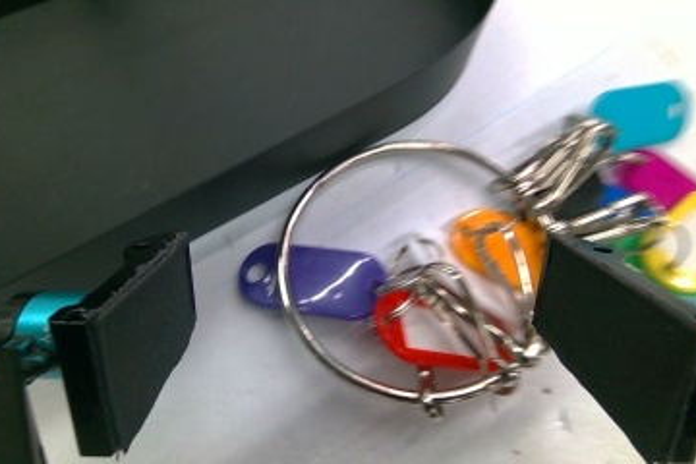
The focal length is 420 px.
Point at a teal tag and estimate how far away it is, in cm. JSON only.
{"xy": [642, 109], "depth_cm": 14.9}
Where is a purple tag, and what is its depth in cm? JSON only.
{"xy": [316, 281], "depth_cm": 12.8}
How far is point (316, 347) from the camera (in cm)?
12.1
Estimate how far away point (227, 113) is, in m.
0.161
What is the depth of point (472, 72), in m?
0.170
